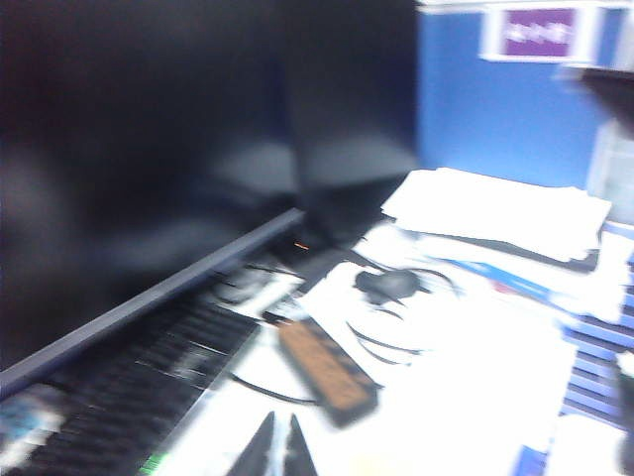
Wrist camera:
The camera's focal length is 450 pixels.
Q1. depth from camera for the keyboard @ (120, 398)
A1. 22.1 inches

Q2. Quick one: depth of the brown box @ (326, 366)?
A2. 23.9 inches

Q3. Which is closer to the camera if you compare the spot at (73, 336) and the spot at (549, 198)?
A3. the spot at (73, 336)

